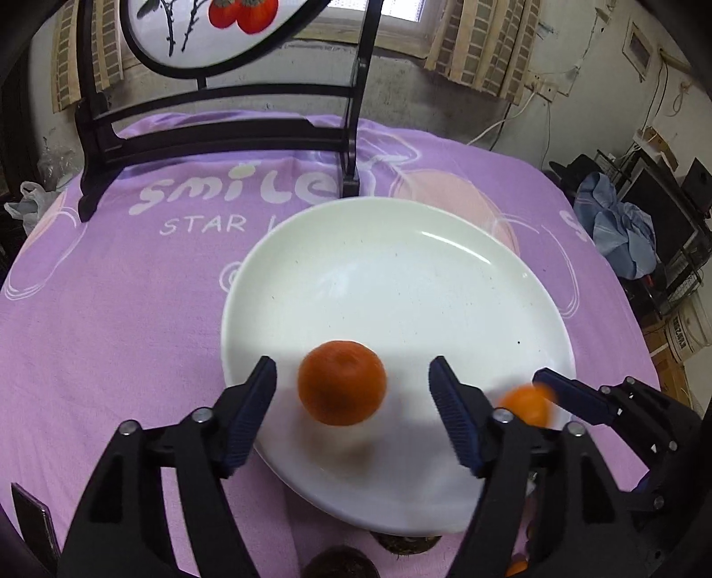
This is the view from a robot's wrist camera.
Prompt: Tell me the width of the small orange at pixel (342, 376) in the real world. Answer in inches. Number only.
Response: 1.7

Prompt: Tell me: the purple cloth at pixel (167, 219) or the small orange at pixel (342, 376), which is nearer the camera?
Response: small orange

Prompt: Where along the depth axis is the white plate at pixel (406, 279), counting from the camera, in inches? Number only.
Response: 8.6

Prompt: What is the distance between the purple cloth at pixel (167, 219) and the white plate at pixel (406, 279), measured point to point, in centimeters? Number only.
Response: 23.3

